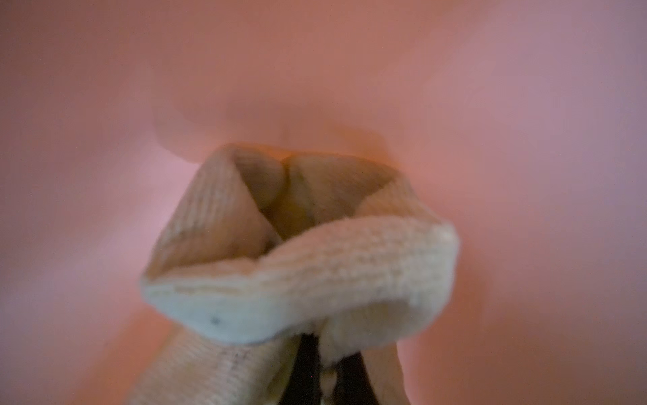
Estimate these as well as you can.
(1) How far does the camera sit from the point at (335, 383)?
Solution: Estimated at 63 mm.
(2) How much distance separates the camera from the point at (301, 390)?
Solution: Looks like 57 mm.
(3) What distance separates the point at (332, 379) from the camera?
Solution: Looks like 63 mm.
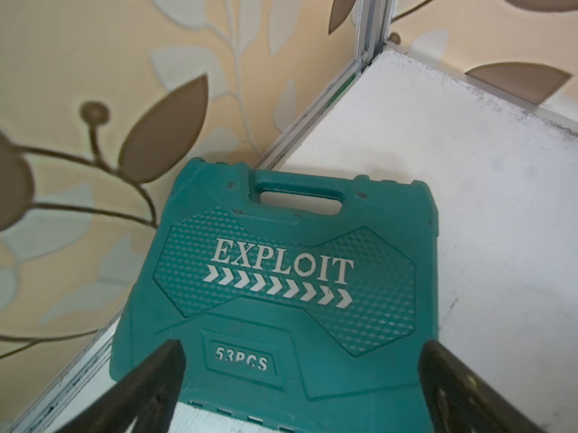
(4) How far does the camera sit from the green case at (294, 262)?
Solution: Estimated at 193 mm.
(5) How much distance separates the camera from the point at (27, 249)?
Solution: Looks like 191 mm.
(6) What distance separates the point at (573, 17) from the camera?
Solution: Looks like 227 mm.
